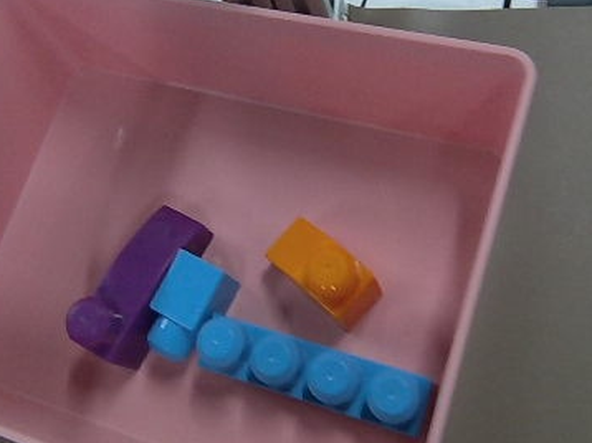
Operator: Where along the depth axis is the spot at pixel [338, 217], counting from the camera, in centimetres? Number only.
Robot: 45.7
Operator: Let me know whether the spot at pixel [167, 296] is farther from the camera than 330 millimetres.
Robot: Yes
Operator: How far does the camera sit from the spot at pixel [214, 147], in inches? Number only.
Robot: 19.4
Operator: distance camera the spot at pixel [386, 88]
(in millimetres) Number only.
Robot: 423
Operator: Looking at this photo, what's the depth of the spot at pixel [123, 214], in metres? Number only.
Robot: 0.492
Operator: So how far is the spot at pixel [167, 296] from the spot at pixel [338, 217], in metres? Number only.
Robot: 0.111
